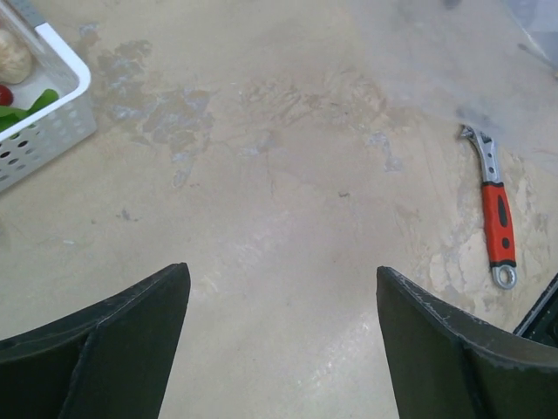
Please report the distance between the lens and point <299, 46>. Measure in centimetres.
Looks like 46.2 centimetres.

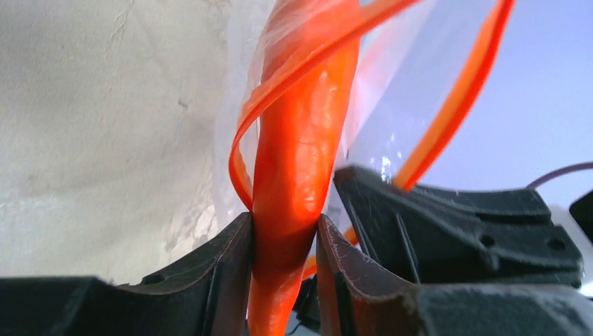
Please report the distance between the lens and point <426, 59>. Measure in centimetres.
Looks like 63.1 centimetres.

